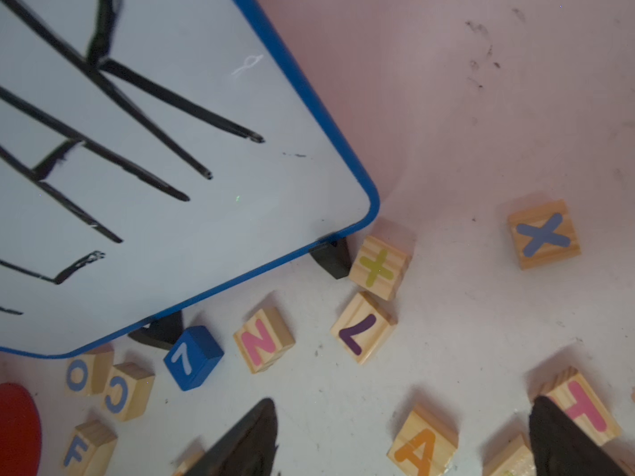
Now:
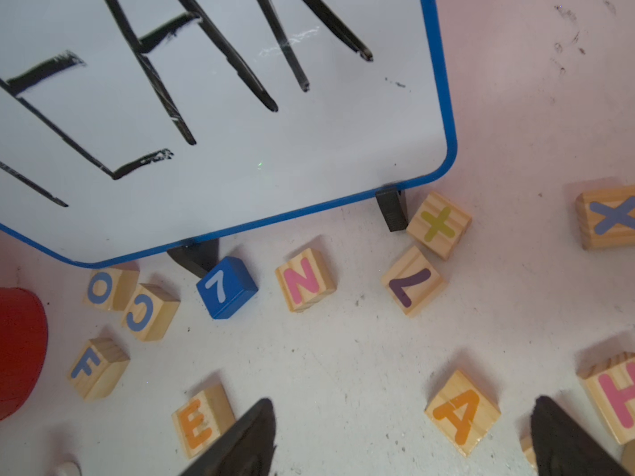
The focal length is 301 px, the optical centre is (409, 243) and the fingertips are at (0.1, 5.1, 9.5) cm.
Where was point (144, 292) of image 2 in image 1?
[117, 373]
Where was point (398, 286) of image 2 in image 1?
[348, 335]
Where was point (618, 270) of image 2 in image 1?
[556, 285]
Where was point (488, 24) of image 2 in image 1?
[404, 53]
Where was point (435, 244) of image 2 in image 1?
[376, 288]
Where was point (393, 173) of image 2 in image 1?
[324, 226]
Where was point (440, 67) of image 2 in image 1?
[334, 133]
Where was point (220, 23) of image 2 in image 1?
[103, 141]
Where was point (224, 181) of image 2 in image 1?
[162, 265]
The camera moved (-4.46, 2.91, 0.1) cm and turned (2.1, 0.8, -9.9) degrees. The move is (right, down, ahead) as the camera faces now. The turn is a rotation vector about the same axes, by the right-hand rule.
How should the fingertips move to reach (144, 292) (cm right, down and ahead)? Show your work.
Same point in image 1: (117, 373)
Lens distortion: small
With the camera's turn undone = (117, 373) rotated by (-2.1, -0.8, 9.9) degrees = (85, 334)
Shift in x = 85 - 144 = -59 px
Pixels from centre = 85 - 409 = -324 px
Depth = (focal length × move right - pixels from centre × move ahead) / shift = (301 × (-4.46) - (-324) × 0.1) / (-59) = (-1342.46 - (-32.4)) / (-59) = -1310.06 / (-59) = 22.2 cm
Right of the camera ≈ -19.7 cm
Down from the camera ≈ 3.4 cm
Offset = (right, down, depth) - fingertips = (-19.7, 3.4, 22.2) - (0.1, 5.1, 9.5) = (-19.8, -1.7, 12.7) cm
Between the fingers? no
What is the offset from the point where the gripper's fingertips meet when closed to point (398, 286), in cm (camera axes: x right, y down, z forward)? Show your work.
Same point in image 1: (348, 335)
Lens distortion: small
With the camera's turn undone = (348, 335) rotated by (-2.1, -0.8, 9.9) degrees = (327, 335)
Shift in x = 327 - 398 = -71 px
Pixels from centre = 327 - 409 = -82 px
Depth = (focal length × move right - pixels from centre × move ahead) / shift = (301 × (-4.46) - (-82) × 0.1) / (-71) = (-1342.46 - (-8.2)) / (-71) = -1334.26 / (-71) = 18.8 cm
Right of the camera ≈ -0.7 cm
Down from the camera ≈ 2.5 cm
Offset = (right, down, depth) - fingertips = (-0.7, 2.5, 18.8) - (0.1, 5.1, 9.5) = (-0.8, -2.6, 9.3) cm
Between the fingers? no
